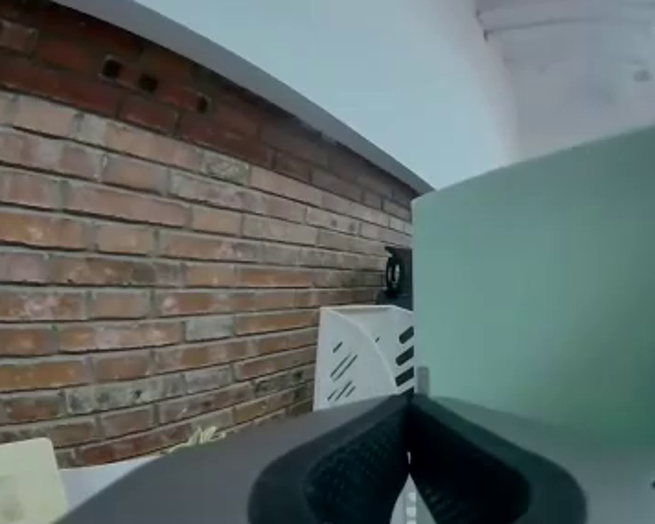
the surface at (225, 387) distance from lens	64.7cm
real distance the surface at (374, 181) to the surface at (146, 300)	78.8cm
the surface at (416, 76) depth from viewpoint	85.9cm
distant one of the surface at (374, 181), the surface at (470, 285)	The surface at (374, 181)
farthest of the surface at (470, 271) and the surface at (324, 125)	The surface at (324, 125)
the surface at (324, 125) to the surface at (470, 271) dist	63.9cm
